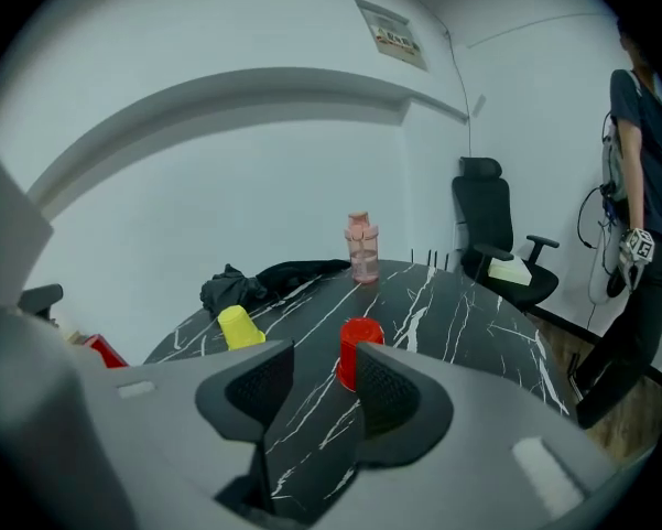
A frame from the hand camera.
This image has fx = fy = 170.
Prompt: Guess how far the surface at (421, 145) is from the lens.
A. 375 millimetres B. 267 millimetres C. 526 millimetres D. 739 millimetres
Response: D

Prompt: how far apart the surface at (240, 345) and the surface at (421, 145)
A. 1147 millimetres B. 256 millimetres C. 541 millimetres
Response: A

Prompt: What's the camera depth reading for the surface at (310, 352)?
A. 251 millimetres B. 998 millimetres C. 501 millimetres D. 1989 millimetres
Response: A

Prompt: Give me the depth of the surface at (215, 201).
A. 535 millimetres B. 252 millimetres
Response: A

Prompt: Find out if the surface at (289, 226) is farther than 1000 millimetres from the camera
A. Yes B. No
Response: B

